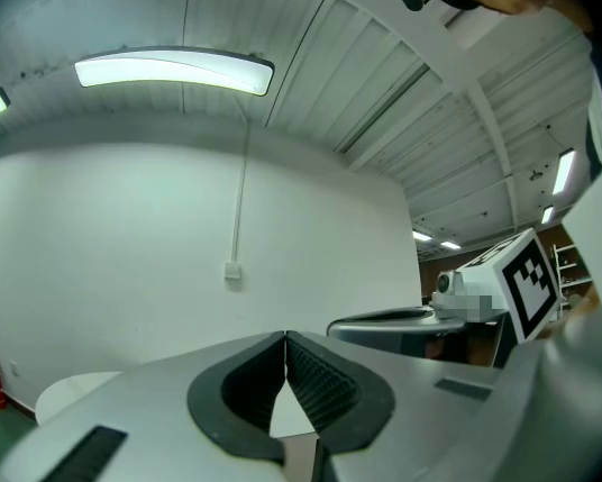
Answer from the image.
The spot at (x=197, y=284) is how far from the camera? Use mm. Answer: The spot at (x=197, y=284) sits about 782 millimetres away.
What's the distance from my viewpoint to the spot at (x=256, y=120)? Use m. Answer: Roughly 1.235 metres from the viewpoint.
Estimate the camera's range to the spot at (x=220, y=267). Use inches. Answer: About 34.0 inches.
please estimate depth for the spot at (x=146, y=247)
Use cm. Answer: About 70.3 centimetres from the camera.
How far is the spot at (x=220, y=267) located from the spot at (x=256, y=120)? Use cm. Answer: ~122.9 centimetres
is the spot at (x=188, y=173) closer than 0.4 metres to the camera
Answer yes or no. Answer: No
